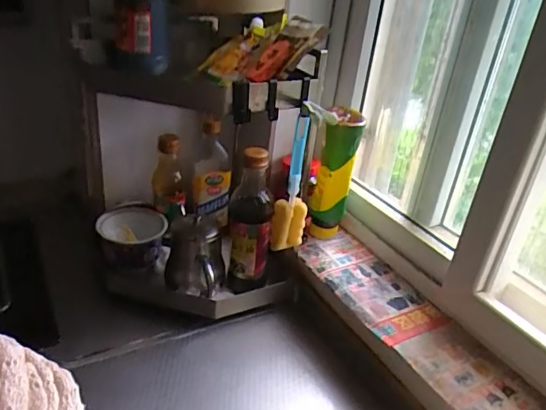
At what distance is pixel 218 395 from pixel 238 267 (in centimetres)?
21.6

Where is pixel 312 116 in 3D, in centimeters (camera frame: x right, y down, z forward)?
(5.5, -12.3, 68.5)

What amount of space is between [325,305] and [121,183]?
2.126ft

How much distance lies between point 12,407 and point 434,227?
27.91 inches

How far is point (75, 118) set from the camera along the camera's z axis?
1.044 meters

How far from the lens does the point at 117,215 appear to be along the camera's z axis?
92.6cm

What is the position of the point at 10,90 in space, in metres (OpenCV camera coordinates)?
(-0.610, -0.267, 1.124)

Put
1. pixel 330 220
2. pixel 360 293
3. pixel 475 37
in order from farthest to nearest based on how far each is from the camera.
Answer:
pixel 330 220 > pixel 360 293 > pixel 475 37

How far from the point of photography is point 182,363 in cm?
78.2

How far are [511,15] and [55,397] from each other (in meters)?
0.724

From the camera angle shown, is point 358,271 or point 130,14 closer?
point 130,14

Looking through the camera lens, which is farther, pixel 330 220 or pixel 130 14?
pixel 330 220

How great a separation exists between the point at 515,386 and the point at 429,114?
1.480 feet

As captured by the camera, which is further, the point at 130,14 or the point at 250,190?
the point at 250,190

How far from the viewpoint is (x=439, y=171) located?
2.659 ft

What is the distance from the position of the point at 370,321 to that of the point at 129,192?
0.732 metres

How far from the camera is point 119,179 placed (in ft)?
3.998

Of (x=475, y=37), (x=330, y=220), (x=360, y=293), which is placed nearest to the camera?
(x=475, y=37)

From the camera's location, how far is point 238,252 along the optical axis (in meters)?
0.850

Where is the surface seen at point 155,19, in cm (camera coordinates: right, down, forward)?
(-18.6, -29.4, 77.5)

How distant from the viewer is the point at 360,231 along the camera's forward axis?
0.909 meters

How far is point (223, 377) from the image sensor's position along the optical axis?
763mm

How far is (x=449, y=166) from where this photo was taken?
2.633ft
